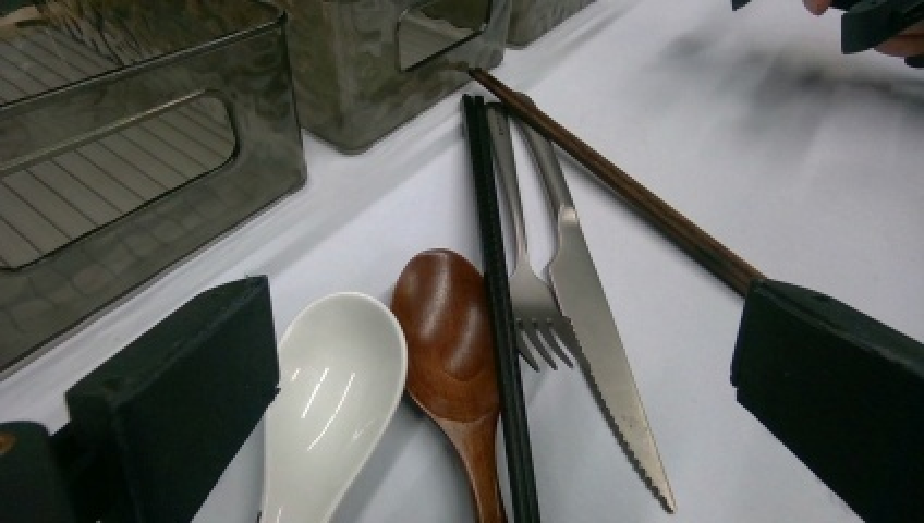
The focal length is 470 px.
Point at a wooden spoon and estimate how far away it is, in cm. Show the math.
Pixel: (436, 299)
Edge pixels: (410, 396), (495, 380)
Apparent span = sqrt((495 - 410)^2 + (396 - 380)^2) = 86 px
Real span: about 2.9 cm
Distance = focal length * real span / apparent span = 470 * 2.9 / 86 = 15.8 cm
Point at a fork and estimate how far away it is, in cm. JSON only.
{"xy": [548, 332], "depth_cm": 18.2}
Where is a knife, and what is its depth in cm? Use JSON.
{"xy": [582, 303], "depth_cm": 19.2}
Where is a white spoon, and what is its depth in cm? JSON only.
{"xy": [341, 345], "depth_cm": 15.7}
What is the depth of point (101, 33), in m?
0.274
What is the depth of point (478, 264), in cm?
20.6
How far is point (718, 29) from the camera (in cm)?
39.9
